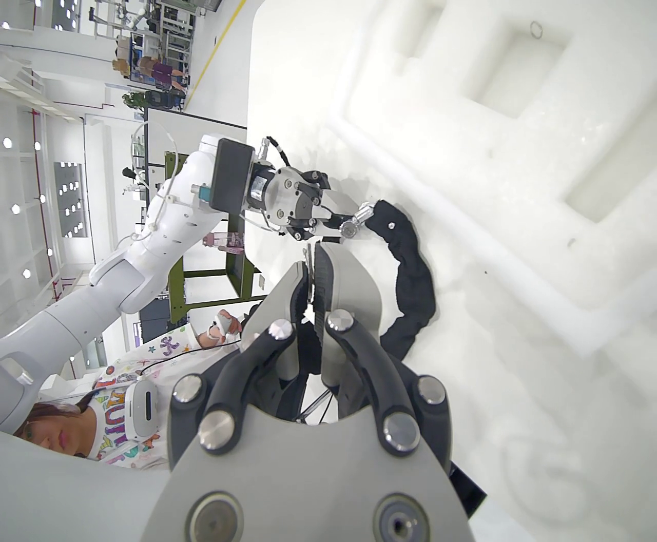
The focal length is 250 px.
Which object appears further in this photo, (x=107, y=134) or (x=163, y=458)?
(x=107, y=134)

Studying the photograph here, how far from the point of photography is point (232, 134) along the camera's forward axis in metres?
1.829

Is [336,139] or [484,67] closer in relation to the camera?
[484,67]

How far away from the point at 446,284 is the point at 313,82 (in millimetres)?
347

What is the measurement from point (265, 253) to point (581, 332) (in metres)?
0.550

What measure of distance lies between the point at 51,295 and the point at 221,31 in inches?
254.12

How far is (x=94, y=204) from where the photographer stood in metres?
5.261

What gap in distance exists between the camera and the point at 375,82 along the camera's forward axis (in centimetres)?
22.3

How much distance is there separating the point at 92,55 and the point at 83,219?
3408mm

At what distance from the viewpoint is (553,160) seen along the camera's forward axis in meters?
0.125

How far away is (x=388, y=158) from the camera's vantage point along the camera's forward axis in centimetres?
21.3

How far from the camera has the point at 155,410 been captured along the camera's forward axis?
62.3cm

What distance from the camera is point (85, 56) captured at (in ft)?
13.964

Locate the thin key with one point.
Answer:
[308, 253]

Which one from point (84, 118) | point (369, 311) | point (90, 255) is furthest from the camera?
point (90, 255)

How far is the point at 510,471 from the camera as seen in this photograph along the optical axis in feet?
0.595

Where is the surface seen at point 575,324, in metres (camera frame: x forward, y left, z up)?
(0.117, -0.134, -0.033)

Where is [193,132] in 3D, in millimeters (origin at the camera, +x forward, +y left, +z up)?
(1671, 878, 893)
